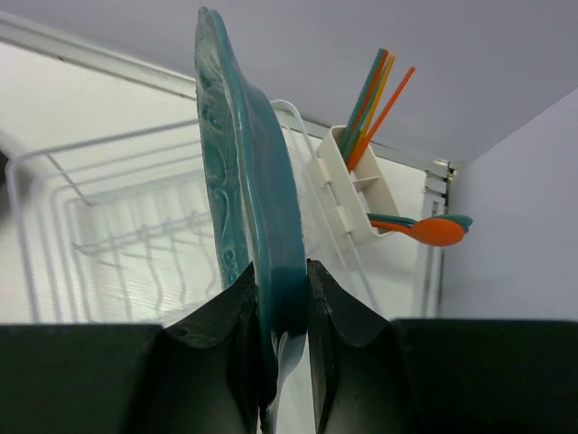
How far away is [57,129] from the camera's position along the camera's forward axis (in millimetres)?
476

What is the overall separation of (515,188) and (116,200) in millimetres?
514

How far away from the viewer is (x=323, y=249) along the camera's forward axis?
1.601 feet

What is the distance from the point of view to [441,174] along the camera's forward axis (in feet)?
1.891

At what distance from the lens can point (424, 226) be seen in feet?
1.038

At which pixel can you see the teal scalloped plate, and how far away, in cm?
[251, 181], 11.0 cm

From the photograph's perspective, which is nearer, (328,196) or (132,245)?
(328,196)

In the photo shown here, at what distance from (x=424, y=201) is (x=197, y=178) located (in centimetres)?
34.7

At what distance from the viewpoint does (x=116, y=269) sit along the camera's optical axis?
43.4 cm

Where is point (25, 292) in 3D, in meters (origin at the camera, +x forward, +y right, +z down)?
(0.409, -0.303, 0.089)

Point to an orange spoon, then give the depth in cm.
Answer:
(433,231), 31.3 cm

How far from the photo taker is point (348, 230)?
1.217 ft

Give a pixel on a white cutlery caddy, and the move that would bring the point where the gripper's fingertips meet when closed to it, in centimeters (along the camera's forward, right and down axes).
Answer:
(348,193), offset (21.7, 6.4, -4.3)

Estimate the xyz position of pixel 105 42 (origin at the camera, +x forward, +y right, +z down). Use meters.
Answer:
(0.518, -0.266, -0.254)

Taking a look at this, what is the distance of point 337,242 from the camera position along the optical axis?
0.404 meters

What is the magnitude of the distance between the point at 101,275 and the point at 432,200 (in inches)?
19.12

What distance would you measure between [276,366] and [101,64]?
0.562 metres

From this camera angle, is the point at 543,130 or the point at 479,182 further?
the point at 479,182

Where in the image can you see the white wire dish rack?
(18, 208)

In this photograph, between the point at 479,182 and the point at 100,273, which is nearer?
the point at 100,273

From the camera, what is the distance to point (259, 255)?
0.354 feet
